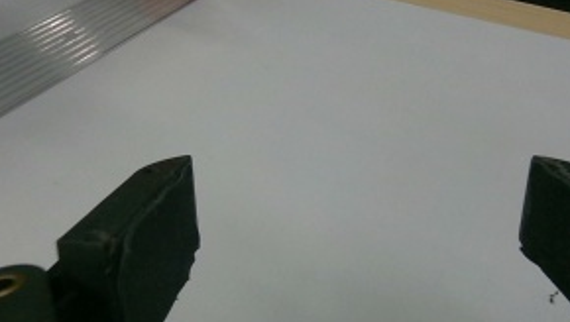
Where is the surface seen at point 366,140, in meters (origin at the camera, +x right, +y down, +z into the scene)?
(0.052, -0.013, 0.265)

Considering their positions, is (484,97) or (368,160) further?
(484,97)

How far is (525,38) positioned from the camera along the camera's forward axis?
1.064 feet

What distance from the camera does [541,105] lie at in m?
0.272

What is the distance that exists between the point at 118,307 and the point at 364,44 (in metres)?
0.308

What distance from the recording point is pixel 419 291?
19.5cm

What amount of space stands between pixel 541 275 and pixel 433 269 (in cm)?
5.1

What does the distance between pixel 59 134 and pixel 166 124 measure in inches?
2.73

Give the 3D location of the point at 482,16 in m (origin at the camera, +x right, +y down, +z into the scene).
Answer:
(0.190, -0.139, 0.392)

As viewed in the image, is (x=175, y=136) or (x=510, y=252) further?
(x=175, y=136)

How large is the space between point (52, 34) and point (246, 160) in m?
0.237

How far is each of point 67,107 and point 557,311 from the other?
0.321m

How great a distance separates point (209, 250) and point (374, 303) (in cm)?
8.6

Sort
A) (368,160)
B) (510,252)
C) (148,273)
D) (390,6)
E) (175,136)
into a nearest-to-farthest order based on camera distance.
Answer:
(148,273) → (510,252) → (368,160) → (175,136) → (390,6)

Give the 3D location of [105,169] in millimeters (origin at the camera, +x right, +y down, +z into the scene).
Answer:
(-107, 5, 267)

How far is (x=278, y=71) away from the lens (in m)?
0.322

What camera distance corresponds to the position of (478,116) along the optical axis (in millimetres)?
270

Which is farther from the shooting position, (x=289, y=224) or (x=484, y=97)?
(x=484, y=97)

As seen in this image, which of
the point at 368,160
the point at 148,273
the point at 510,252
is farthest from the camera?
the point at 368,160

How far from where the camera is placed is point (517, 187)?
0.229 meters

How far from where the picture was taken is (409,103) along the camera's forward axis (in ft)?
0.937

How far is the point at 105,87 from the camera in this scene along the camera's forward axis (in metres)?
0.324

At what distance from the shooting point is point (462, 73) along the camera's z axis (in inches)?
11.87
